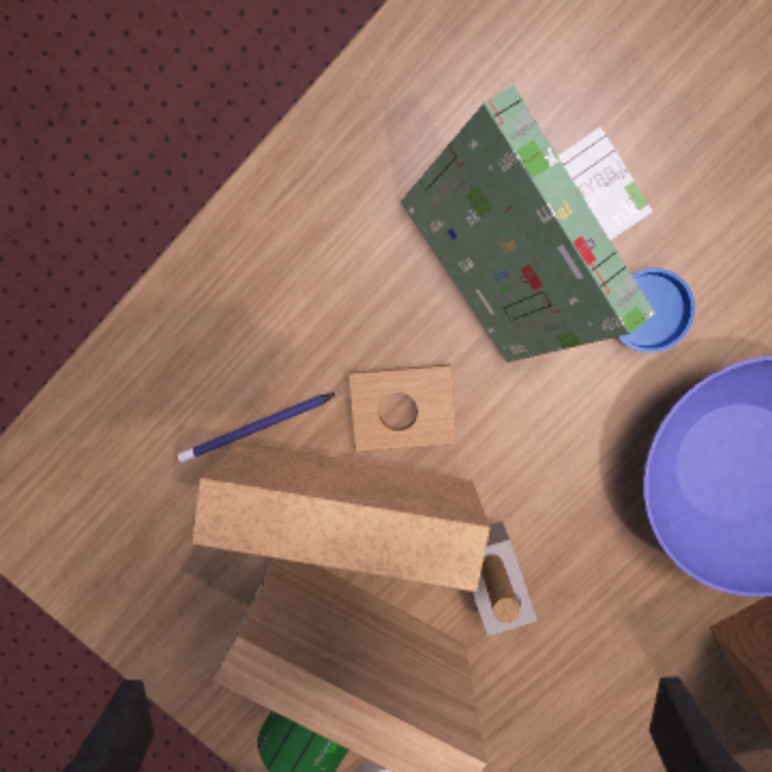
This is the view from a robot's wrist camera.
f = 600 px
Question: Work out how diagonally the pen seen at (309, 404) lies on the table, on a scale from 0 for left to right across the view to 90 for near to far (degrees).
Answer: ~23°

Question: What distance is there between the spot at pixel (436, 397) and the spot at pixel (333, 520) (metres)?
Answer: ~0.114 metres

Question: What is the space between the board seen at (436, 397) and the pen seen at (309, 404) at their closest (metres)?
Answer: ~0.008 metres

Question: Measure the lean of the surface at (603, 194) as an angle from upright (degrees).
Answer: ~90°

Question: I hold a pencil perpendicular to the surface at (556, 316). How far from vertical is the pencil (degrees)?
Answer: ~68°

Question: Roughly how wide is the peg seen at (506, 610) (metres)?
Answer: ~0.015 metres

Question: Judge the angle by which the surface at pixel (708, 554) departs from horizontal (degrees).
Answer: ~46°

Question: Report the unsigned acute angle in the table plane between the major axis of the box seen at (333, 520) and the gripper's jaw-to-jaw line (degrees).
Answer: ~10°

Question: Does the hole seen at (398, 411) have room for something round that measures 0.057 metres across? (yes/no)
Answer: no

